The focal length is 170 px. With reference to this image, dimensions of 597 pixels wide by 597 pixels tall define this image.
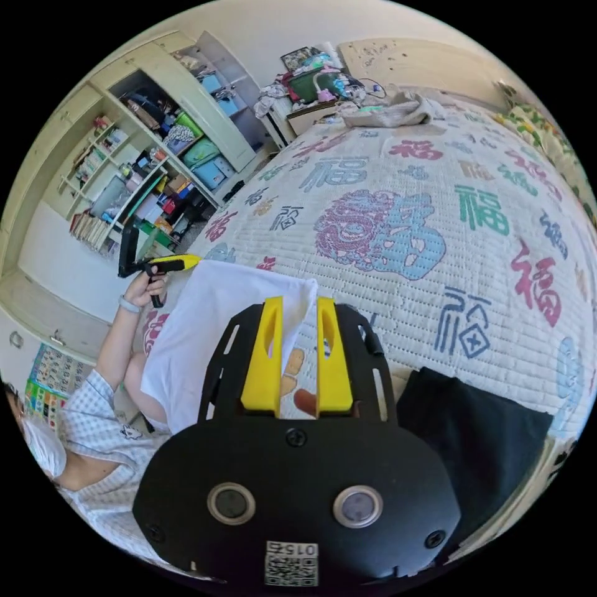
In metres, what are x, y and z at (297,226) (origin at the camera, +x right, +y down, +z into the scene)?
(0.002, -0.139, 0.305)

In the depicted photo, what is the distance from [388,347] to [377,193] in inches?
10.34

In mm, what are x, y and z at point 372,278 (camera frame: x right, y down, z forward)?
(96, -29, 207)

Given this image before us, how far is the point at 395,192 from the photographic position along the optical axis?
24.2cm

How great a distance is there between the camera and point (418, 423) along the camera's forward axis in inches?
4.39

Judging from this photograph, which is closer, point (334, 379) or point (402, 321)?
point (334, 379)

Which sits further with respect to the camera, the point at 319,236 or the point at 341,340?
the point at 319,236

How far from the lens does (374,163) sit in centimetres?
29.9

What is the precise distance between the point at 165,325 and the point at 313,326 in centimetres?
35.0

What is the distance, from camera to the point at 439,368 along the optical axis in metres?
0.135

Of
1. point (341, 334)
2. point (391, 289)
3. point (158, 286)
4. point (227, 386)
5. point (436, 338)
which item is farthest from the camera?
point (158, 286)

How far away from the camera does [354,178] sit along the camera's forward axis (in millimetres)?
302

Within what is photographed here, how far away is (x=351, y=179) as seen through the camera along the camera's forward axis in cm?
30.5

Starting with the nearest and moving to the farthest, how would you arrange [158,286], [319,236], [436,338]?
[436,338], [319,236], [158,286]

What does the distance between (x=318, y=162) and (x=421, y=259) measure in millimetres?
405

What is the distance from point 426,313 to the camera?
0.162 meters

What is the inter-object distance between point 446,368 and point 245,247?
39.4 centimetres

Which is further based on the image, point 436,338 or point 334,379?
point 436,338

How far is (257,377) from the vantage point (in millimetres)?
68

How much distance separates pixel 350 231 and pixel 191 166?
2134 millimetres

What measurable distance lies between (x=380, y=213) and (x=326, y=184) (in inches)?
6.38

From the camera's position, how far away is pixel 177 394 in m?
0.253

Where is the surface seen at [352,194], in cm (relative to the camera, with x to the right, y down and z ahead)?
(10.5, -19.8, 28.1)
